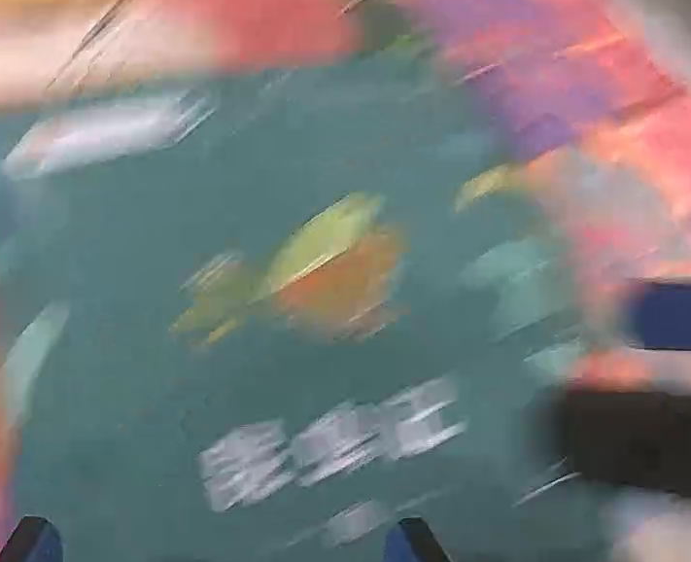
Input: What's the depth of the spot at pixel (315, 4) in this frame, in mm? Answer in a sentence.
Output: The distance from the camera to the spot at pixel (315, 4) is 221 mm.
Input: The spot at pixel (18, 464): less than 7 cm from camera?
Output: No
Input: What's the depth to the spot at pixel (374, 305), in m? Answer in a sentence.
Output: The estimated depth of the spot at pixel (374, 305) from the camera is 0.18 m.
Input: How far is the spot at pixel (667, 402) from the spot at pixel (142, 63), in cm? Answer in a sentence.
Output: In the real scene, the spot at pixel (667, 402) and the spot at pixel (142, 63) are separated by 18 cm, point to point.
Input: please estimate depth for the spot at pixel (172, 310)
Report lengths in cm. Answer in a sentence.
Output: The range from the camera to the spot at pixel (172, 310) is 16 cm.
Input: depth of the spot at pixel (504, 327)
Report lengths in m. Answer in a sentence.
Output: In this image, the depth of the spot at pixel (504, 327) is roughly 0.19 m.
